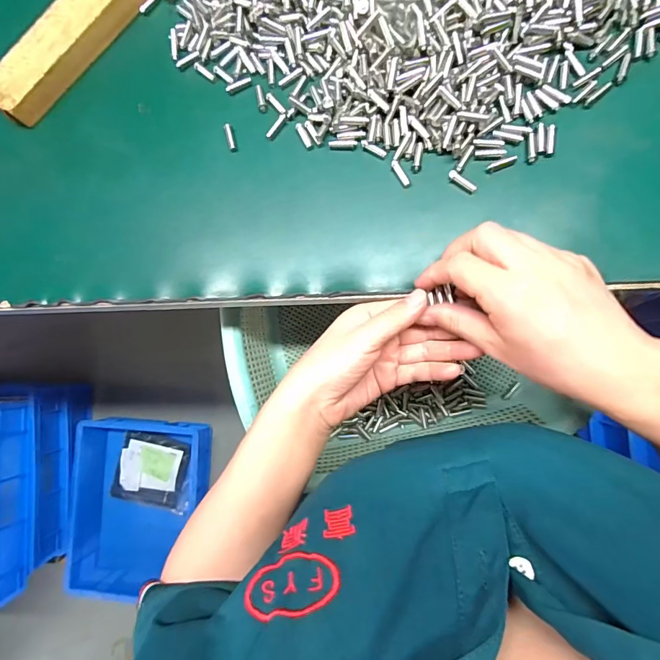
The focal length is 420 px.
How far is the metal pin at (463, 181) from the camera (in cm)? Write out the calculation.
Endpoints: (449, 171), (475, 192)
Real size ≈ 2.4 cm
Size in pixels = √((475 − 449)² + (192 − 171)²) = 33 px
Depth = focal length × real size ÷ size in pixels = 420 × 2.4 ÷ 33 = 30.5 cm
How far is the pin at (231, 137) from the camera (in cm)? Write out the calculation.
Endpoints: (226, 123), (234, 152)
Real size ≈ 2.4 cm
Size in pixels = √((234 − 226)² + (152 − 123)²) = 30 px
Depth = focal length × real size ÷ size in pixels = 420 × 2.4 ÷ 30 = 33.6 cm
